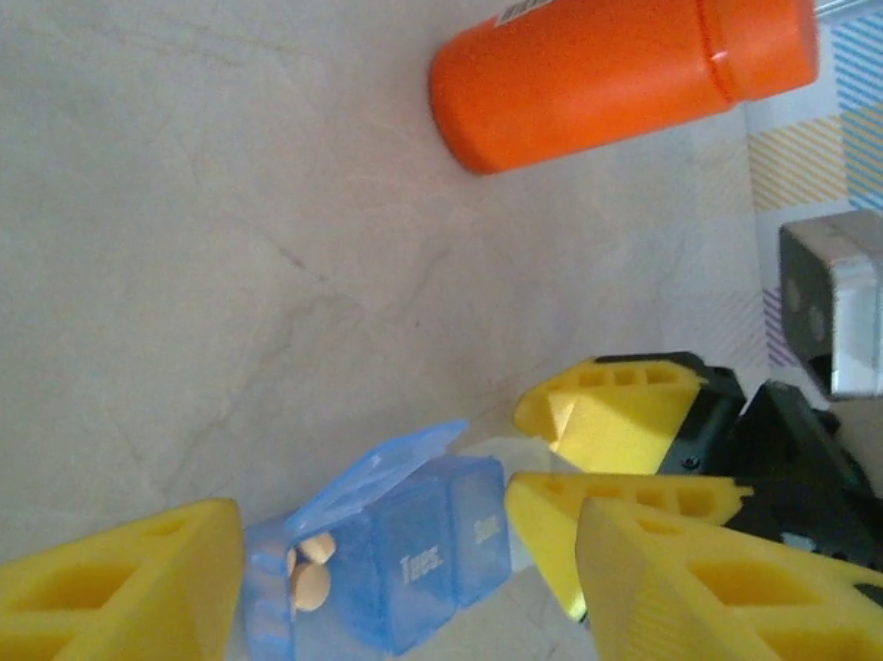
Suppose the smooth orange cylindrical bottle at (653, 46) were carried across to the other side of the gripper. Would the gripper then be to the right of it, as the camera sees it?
yes
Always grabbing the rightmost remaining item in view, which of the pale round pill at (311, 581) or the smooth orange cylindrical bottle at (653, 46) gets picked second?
the pale round pill
